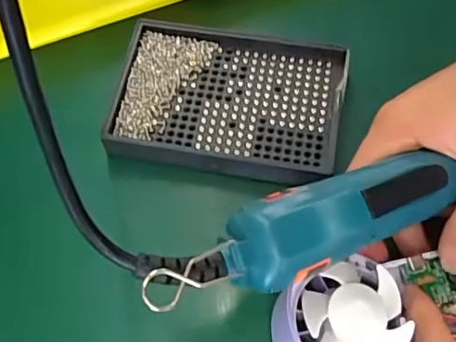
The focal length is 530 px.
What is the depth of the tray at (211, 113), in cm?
32.5
